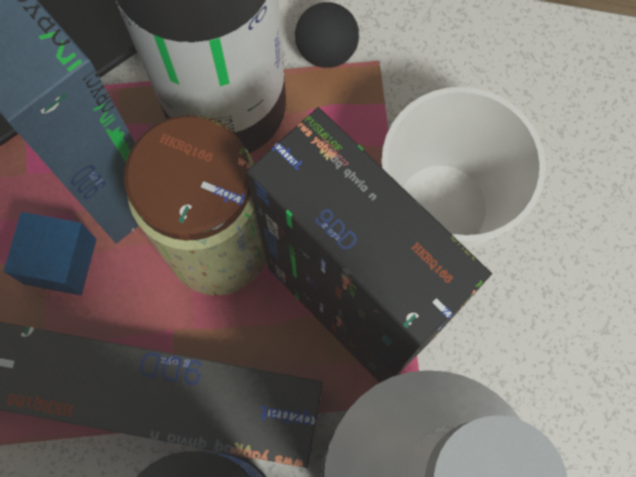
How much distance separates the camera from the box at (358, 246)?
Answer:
Approximately 33.7 centimeters.
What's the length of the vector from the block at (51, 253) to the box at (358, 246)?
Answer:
Approximately 21.8 centimeters.
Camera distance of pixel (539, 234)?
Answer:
Approximately 52.4 centimeters.
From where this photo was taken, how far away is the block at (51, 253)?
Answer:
Approximately 48.1 centimeters.
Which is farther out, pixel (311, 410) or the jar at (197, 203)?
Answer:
Pixel (311, 410).
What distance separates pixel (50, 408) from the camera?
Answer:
Approximately 45.6 centimeters.
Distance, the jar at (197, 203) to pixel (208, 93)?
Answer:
Approximately 8.0 centimeters.
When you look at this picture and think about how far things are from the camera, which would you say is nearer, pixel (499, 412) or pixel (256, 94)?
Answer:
Pixel (499, 412).
